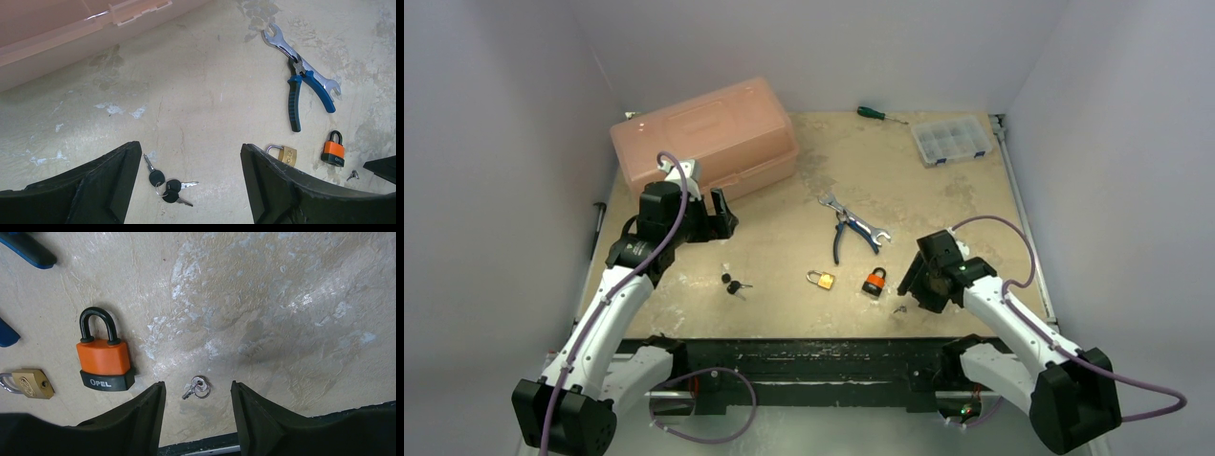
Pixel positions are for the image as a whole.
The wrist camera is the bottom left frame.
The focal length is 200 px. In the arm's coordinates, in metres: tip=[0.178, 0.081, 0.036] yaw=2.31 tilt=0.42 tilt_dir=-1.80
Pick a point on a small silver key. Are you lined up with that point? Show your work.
Small silver key: pixel (197, 387)
Going straight down, the gripper lands at: (207, 362)
Offset right in the image ≈ -0.009 m
Offset up in the image ≈ -0.027 m
Image right, in the arm's axes = (cos(yaw), sin(yaw)) = (cos(2.31), sin(2.31)) = (-0.674, 0.739)
Image up, in the arm's axes = (-sin(yaw), cos(yaw)) = (-0.739, -0.674)
Move = offset right * image right + offset up * image up = -0.009 * (-0.674, 0.739) + (-0.027) * (-0.739, -0.674) = (0.026, 0.012) m
Goal = tip + move = (0.178, 0.081) + (0.026, 0.012) = (0.204, 0.093) m
Length of the move = sqrt(0.026^2 + 0.012^2) = 0.029 m
Lined up (within 0.02 m)? 0.029 >= 0.02, so no
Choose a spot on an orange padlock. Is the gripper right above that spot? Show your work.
Orange padlock: pixel (103, 358)
Going straight down, the gripper lands at: (207, 362)
Offset right in the image ≈ -0.082 m
Offset up in the image ≈ 0.006 m
Image right, in the arm's axes = (cos(yaw), sin(yaw)) = (cos(2.31), sin(2.31)) = (-0.674, 0.739)
Image up, in the arm's axes = (-sin(yaw), cos(yaw)) = (-0.739, -0.674)
Move = offset right * image right + offset up * image up = -0.082 * (-0.674, 0.739) + 0.006 * (-0.739, -0.674) = (0.051, -0.065) m
Goal = tip + move = (0.178, 0.081) + (0.051, -0.065) = (0.229, 0.016) m
Length of the move = sqrt(0.051^2 + (-0.065)^2) = 0.083 m
Lined up (within 0.02 m)? 0.083 >= 0.02, so no
